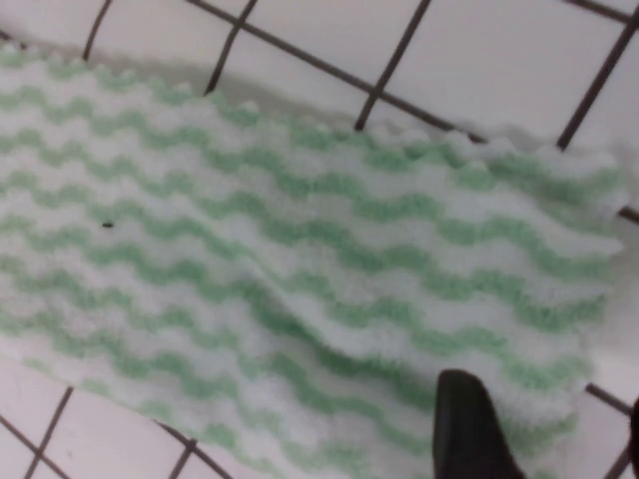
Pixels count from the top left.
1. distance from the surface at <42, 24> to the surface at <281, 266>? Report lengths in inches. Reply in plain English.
The real-world distance between the surface at <42, 24> and the surface at <281, 266> is approximately 4.8 inches.
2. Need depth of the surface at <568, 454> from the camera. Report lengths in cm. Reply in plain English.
Looking through the camera, the surface at <568, 454> is about 14.3 centimeters away.
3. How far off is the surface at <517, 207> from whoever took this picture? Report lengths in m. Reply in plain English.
The surface at <517, 207> is at a depth of 0.145 meters.
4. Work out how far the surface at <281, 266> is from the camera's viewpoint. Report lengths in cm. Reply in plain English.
The surface at <281, 266> lies at roughly 16.7 centimeters from the camera.
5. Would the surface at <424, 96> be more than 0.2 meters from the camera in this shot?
no
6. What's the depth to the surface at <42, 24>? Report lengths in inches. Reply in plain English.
The z-distance from the camera to the surface at <42, 24> is 8.1 inches.
